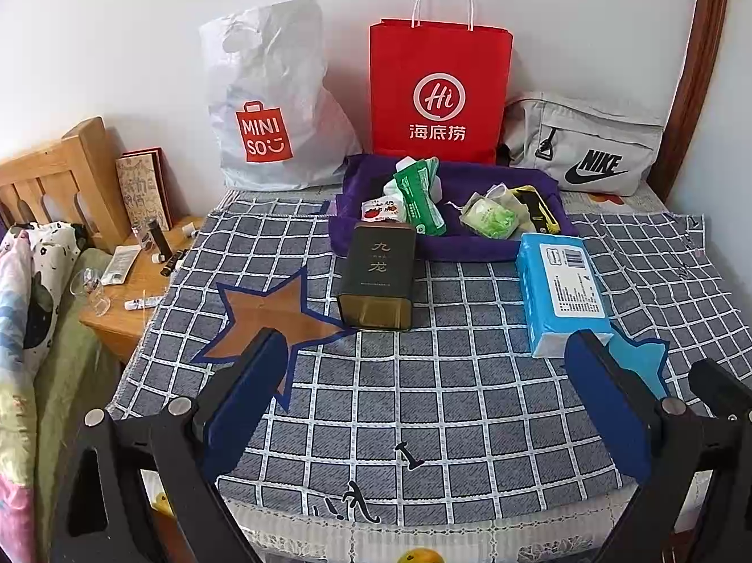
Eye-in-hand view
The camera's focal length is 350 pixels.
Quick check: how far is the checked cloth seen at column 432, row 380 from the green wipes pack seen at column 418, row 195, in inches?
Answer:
10.4
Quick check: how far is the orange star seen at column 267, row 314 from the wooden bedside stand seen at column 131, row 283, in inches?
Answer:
20.6
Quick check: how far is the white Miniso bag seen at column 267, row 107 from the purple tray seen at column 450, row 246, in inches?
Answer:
12.9
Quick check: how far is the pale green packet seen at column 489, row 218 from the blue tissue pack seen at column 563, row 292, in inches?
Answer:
6.7
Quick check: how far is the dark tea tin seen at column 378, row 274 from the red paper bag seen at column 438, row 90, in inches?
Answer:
13.1
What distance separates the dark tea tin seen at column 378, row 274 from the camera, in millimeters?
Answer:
371
